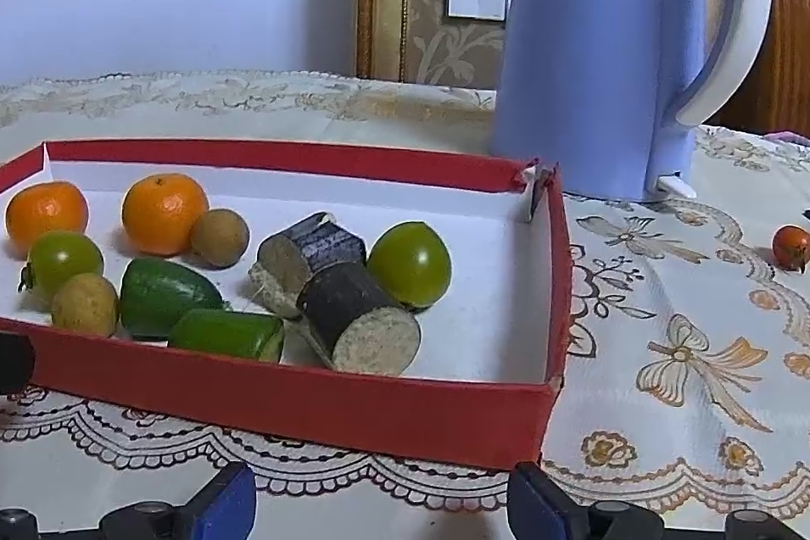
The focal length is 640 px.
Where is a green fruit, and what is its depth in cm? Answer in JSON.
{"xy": [410, 261], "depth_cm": 24.8}
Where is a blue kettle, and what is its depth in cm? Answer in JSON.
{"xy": [608, 85], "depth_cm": 35.1}
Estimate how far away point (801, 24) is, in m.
0.775
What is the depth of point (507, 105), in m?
0.415
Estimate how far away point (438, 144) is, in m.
0.462
